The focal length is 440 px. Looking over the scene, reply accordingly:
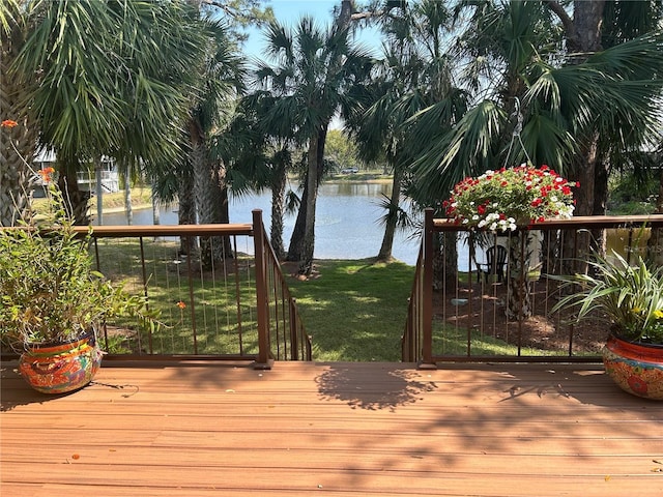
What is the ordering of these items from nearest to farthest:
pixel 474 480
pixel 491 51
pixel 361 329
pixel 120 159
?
pixel 474 480, pixel 120 159, pixel 491 51, pixel 361 329

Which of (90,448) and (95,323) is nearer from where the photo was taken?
(90,448)

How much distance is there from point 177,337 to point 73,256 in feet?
15.1

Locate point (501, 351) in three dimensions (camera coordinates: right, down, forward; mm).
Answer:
(2326, 1407, 6004)

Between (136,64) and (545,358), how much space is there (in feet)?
14.0

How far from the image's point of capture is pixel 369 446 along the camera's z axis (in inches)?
81.7

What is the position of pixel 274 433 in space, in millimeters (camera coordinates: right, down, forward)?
(-288, 925, 2201)

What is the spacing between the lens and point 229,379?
282 centimetres

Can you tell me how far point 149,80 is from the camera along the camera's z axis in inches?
169

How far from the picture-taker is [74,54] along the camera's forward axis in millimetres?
3514

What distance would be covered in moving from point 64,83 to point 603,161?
8.17 m

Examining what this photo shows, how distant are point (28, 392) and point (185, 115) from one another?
10.9 ft

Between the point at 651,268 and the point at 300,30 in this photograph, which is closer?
the point at 651,268

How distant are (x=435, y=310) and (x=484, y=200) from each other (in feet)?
19.3

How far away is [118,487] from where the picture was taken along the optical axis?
71.9 inches

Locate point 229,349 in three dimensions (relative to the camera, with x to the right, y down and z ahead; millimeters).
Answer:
(-1474, 1459, 6355)

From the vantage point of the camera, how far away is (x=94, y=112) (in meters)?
3.66

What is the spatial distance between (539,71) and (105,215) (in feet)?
75.0

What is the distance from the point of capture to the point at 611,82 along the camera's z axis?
5.08m

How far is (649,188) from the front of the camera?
837 cm

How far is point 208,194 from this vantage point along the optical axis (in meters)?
10.0

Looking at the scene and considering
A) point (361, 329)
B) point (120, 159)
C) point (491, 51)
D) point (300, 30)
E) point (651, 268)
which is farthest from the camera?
point (300, 30)

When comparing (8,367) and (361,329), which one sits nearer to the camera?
(8,367)
